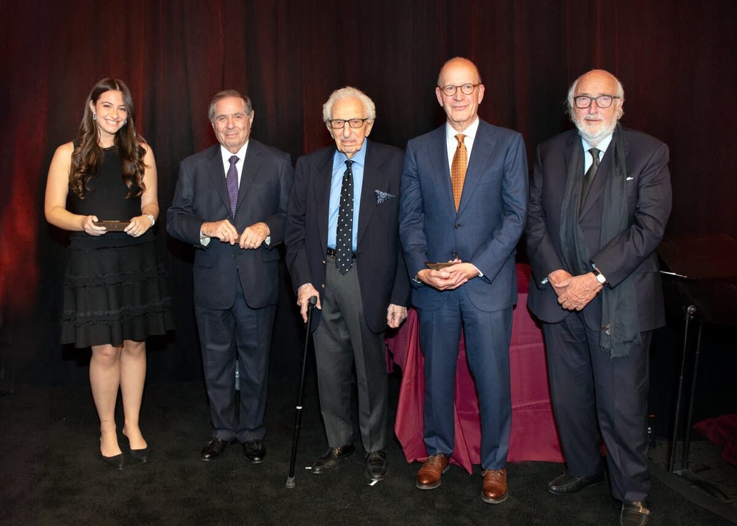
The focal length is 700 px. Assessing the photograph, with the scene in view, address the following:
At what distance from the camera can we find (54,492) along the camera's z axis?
10.5ft

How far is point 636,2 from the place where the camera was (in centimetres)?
457

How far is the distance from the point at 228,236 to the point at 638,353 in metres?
1.85

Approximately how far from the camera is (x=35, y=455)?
12.0ft

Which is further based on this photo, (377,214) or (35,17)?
(35,17)

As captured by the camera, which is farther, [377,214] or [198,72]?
[198,72]

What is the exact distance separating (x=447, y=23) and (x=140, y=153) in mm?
2270

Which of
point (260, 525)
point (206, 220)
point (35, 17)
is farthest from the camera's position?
point (35, 17)

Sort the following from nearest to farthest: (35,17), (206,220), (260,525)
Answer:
(260,525) < (206,220) < (35,17)

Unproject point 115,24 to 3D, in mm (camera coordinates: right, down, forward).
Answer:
(-1631, -1538, 4523)

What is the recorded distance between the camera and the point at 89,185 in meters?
3.32

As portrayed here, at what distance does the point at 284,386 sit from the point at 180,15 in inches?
101

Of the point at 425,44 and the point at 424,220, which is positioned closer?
the point at 424,220

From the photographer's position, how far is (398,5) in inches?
183

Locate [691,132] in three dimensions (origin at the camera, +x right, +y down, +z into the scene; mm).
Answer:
(2158, -871, 4699)

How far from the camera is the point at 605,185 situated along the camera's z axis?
2.84 metres

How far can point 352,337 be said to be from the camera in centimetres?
327

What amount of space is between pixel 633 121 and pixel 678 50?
1.76ft

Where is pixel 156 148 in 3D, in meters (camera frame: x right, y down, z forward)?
(-1.41, -0.76, 4.66)

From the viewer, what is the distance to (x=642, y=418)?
288cm

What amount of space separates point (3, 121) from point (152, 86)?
972 mm

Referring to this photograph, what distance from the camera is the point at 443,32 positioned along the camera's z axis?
4633 millimetres

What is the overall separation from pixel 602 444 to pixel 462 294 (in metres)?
1.18
